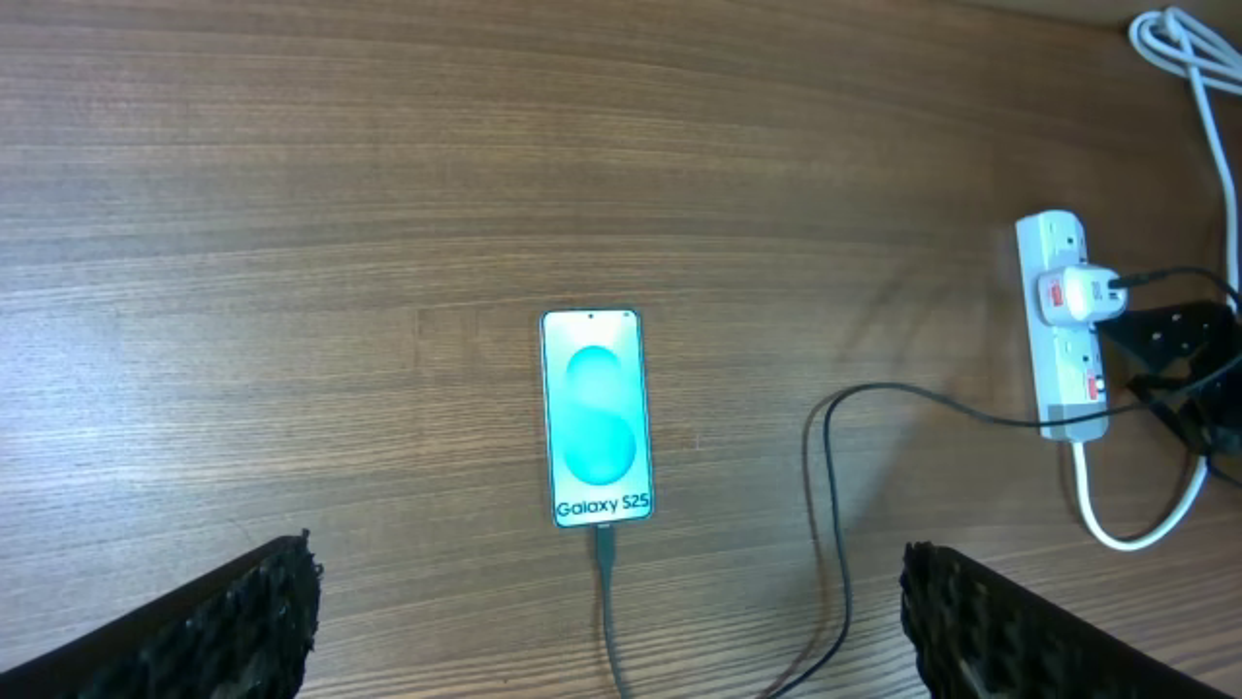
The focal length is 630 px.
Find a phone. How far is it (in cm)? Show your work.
Position in the image: (592, 338)
Edge pixels: (590, 309), (603, 520)
Apparent size = sqrt((603 - 590)^2 + (520 - 309)^2) = 211 px
True size: about 14.4 cm
Depth = focal length * true size / apparent size = 630 * 14.4 / 211 = 43.0 cm
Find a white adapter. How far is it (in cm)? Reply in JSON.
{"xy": [1072, 299], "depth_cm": 51.8}
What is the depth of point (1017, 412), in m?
0.555
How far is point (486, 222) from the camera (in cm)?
43.2
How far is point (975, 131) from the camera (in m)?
0.581
